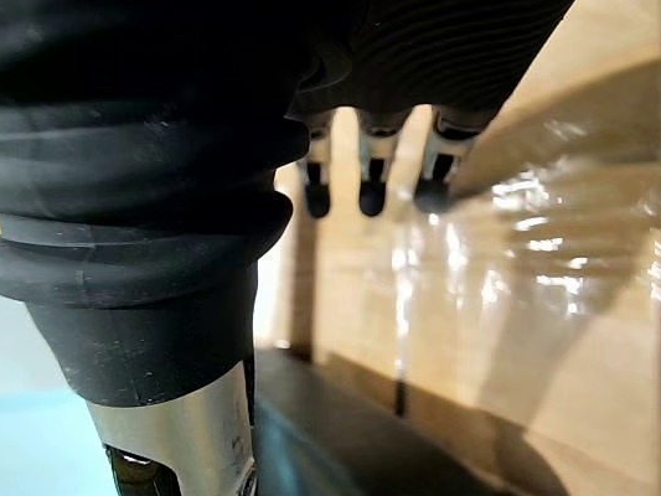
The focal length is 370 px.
Can you tell me whether the spot at [249, 261] or the spot at [614, 27] is closer to the camera?
1) the spot at [249, 261]
2) the spot at [614, 27]
-> 1
For this image, determine the depth of the spot at [589, 332].
1) 23.1 cm
2) 14.3 cm
-> 2
Depth of the spot at [190, 469] from the viewer?
1) 15.4 cm
2) 7.2 cm
-> 2
quick q: the spot at [376, 53] under 20 cm from the cam?
1) Yes
2) No
-> 1
